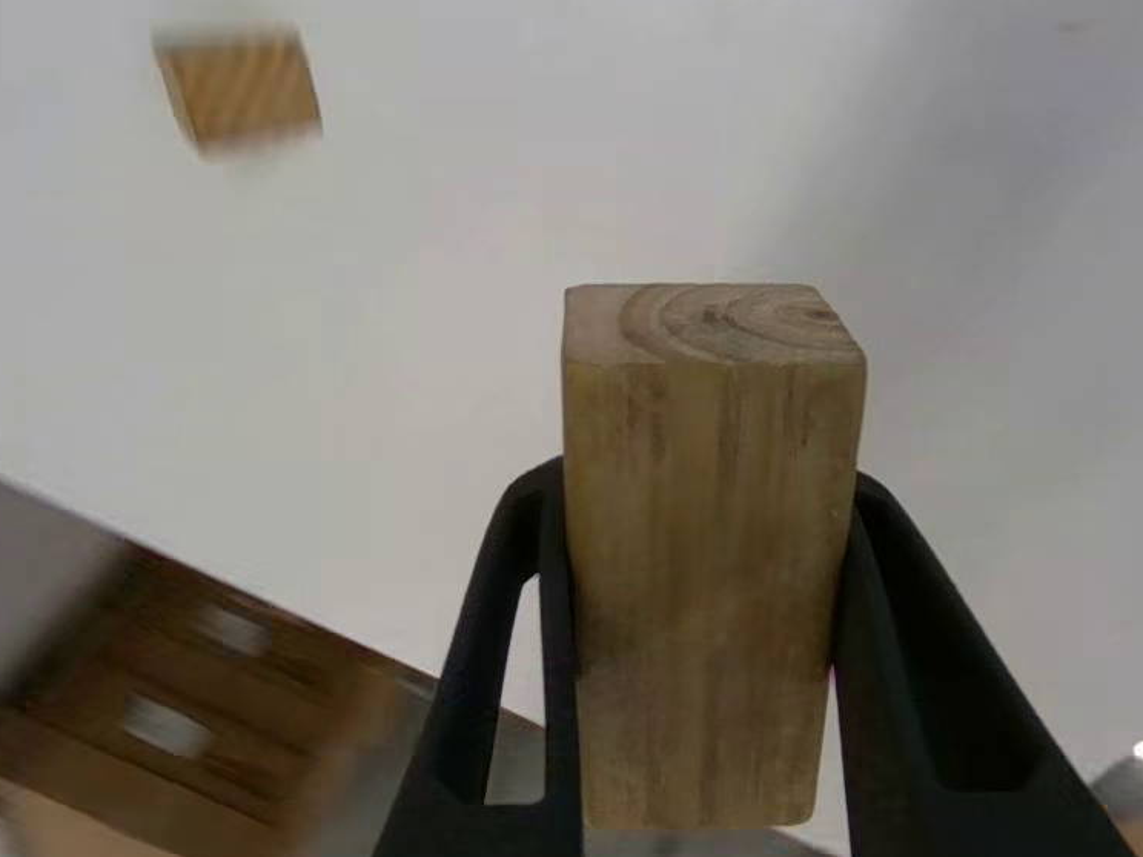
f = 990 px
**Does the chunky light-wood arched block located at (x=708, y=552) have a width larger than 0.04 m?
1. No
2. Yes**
1. No

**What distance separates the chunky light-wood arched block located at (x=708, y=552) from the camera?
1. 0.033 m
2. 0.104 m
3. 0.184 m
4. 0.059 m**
2. 0.104 m

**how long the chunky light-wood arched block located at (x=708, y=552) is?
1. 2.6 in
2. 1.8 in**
1. 2.6 in

